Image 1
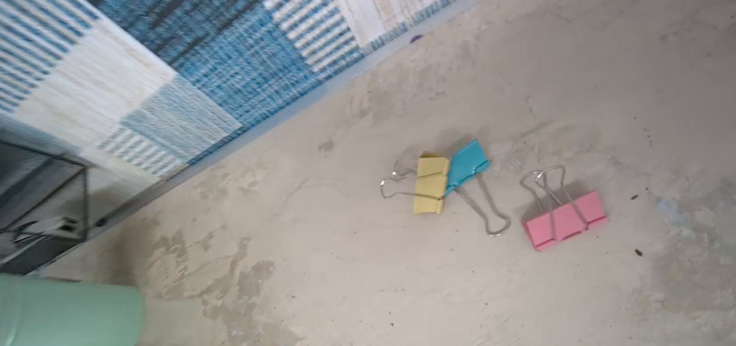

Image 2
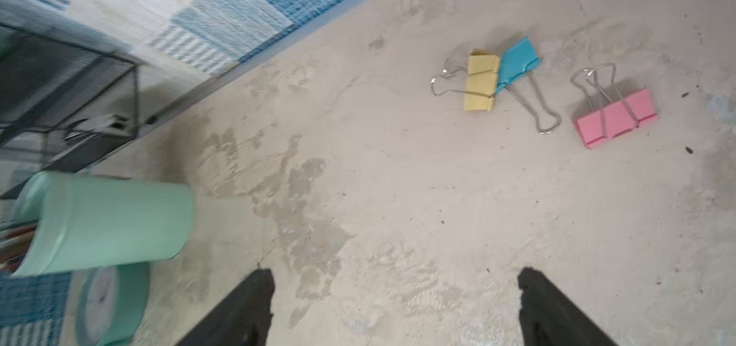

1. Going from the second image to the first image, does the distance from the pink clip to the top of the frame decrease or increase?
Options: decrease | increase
increase
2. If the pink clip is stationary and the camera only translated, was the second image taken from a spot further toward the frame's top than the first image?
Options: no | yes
no
